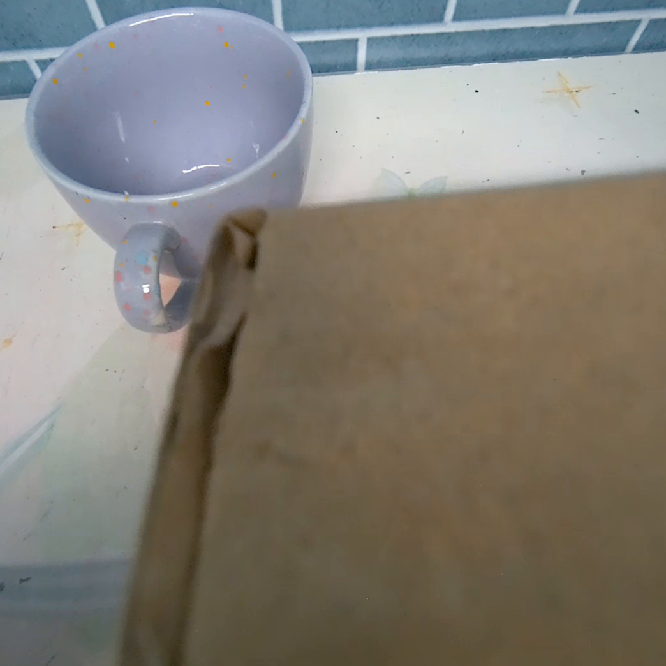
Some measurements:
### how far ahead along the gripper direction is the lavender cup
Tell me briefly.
Roughly 20.2 cm.

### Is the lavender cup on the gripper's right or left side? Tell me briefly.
Left, no doubt.

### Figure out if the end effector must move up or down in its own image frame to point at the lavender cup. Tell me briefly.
Should be up.

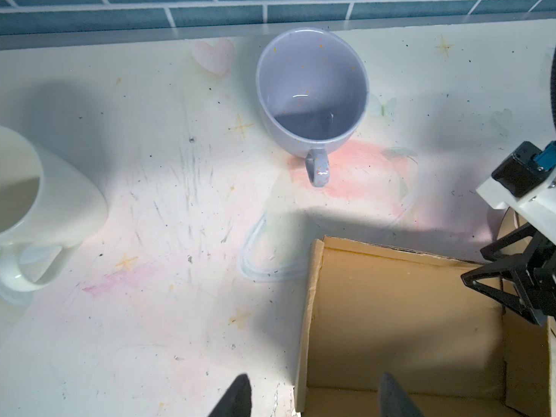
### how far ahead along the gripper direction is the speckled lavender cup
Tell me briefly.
Roughly 30.5 cm.

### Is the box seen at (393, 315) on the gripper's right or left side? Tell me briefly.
Right, no doubt.

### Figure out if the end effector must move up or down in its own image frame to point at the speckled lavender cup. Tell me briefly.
Should be up.

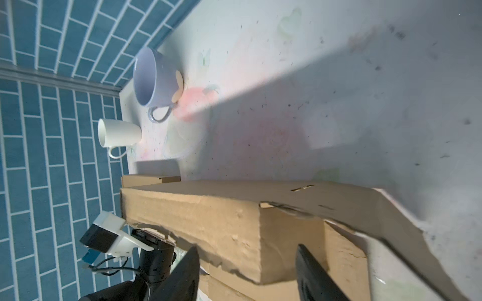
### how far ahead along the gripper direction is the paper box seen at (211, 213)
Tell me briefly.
Roughly 3.4 cm.

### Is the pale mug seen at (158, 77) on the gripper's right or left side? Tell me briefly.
Left, no doubt.

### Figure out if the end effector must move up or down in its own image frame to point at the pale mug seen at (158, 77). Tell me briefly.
Should be up.

